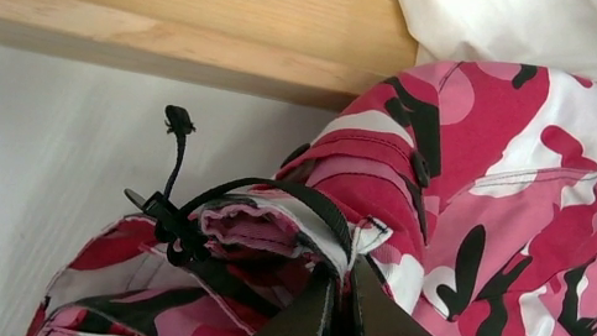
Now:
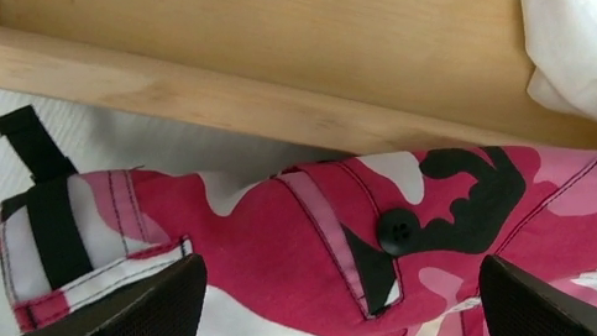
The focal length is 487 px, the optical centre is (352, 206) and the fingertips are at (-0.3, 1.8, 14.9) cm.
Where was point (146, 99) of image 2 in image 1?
[150, 37]
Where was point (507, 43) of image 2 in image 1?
[394, 33]
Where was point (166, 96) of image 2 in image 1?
[165, 35]
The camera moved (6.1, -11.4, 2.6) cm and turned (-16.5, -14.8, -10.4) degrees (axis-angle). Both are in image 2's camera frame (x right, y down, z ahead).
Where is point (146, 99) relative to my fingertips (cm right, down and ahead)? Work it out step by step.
In image 1: (150, 37)
Lens distortion: small
Without the rotation = (150, 37) rotated by (16.5, 14.8, 10.4) degrees = (315, -152)
Shift in y = -152 − 99 = -251 px
Pixels from centre = -152 − 206 = -358 px
Depth = (focal length × move down − pixels from centre × move ahead) / shift = (487 × (-11.4) − (-358) × 2.6) / (-251) = (-5551.8 − (-930.8)) / (-251) = -4621 / (-251) = 18.4 cm
Right of the camera = (x − centre x) × depth / focal length = (146 − 352) × 18.4 / 487 = -7.8 cm
Down from the camera = (y − centre y) × depth / focal length = (99 − 206) × 18.4 / 487 = -4.0 cm
From the fingertips = (right, down, depth) − fingertips = (-7.8, -4.0, 18.4) − (-0.3, 1.8, 14.9) = (-7.5, -5.8, 3.5) cm
Between the fingers? no
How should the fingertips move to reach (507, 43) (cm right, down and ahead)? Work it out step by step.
In image 1: (394, 33)
Lens distortion: small
Without the rotation = (394, 33) rotated by (16.5, 14.8, 10.4) degrees = (600, -143)
Shift in y = -143 − 43 = -186 px
Pixels from centre = -143 − 206 = -349 px
Depth = (focal length × move down − pixels from centre × move ahead) / shift = (487 × (-11.4) − (-349) × 2.6) / (-186) = (-5551.8 − (-907.4)) / (-186) = -4644.4 / (-186) = 25.0 cm
Right of the camera = (x − centre x) × depth / focal length = (507 − 352) × 25.0 / 487 = 8.0 cm
Down from the camera = (y − centre y) × depth / focal length = (43 − 206) × 25.0 / 487 = -8.4 cm
From the fingertips = (right, down, depth) − fingertips = (8.0, -8.4, 25.0) − (-0.3, 1.8, 14.9) = (8.3, -10.2, 10.1) cm
Between the fingers? no
